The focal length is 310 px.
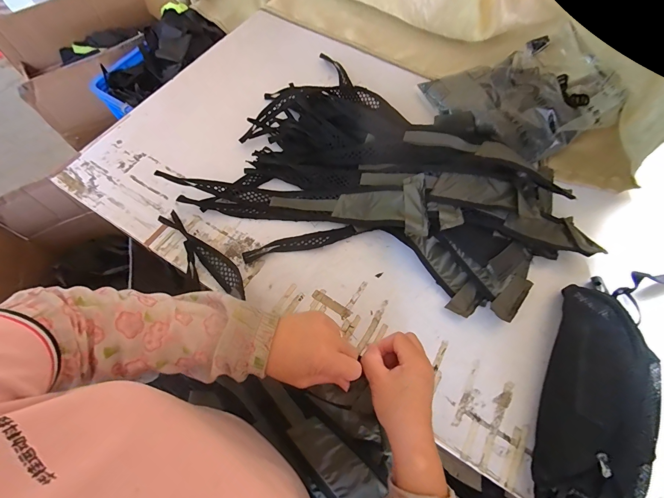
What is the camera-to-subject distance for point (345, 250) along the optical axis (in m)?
0.538

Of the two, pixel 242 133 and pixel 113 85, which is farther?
pixel 113 85

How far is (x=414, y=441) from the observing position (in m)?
0.298

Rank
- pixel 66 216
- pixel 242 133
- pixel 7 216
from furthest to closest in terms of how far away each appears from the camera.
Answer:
pixel 66 216
pixel 7 216
pixel 242 133

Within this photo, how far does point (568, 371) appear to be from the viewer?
0.422 m

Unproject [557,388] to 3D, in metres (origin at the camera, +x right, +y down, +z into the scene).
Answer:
(0.305, 0.189, 0.422)

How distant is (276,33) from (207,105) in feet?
0.918

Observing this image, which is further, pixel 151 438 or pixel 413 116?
pixel 413 116

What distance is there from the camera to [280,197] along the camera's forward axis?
57.4 cm

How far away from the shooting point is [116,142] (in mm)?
636

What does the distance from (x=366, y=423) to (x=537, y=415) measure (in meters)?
0.231

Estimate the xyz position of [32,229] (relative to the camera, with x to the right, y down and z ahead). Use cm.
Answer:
(-94.5, -6.1, 98.5)

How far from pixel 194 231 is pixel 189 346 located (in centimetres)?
29.2

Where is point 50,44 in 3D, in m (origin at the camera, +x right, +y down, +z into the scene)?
(-1.040, -0.757, 1.153)

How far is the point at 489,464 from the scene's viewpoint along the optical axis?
0.404 metres

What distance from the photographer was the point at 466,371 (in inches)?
17.98

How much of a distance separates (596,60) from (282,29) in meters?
0.687

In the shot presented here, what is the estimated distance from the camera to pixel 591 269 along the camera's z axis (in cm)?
49.7

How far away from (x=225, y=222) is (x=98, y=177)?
274 mm

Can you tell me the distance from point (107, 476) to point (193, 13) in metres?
1.296

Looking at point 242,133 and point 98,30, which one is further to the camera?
point 98,30

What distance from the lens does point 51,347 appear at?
26.5cm

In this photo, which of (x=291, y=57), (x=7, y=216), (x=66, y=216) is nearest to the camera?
(x=291, y=57)
